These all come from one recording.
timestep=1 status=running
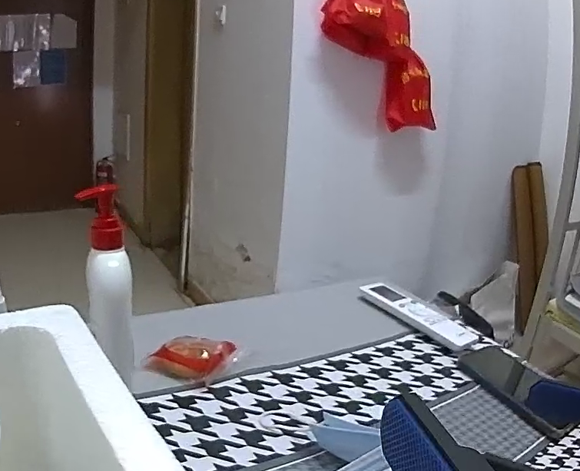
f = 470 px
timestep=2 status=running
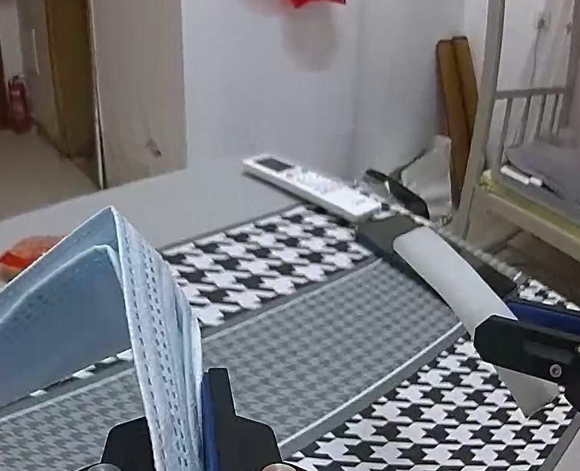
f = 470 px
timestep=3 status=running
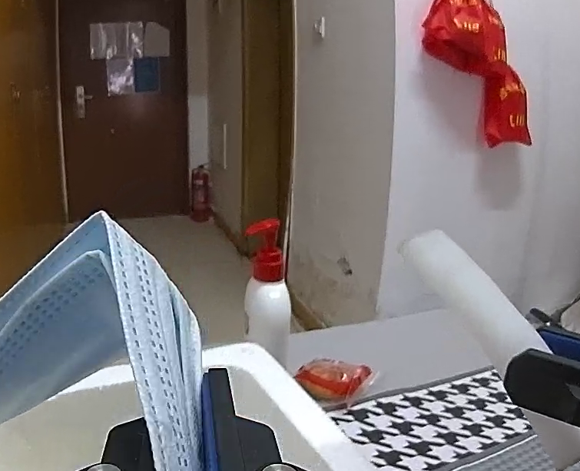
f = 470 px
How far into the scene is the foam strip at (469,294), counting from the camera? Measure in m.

0.16

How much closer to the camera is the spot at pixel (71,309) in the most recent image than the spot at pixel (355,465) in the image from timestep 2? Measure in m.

0.14

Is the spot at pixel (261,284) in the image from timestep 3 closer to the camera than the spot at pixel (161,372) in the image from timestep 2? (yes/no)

no

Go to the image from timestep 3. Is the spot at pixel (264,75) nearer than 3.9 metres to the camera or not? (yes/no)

yes

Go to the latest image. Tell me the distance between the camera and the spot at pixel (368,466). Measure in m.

0.19

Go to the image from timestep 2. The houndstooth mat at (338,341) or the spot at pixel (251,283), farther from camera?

spot at pixel (251,283)

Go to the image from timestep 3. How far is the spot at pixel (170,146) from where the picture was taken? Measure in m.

3.77

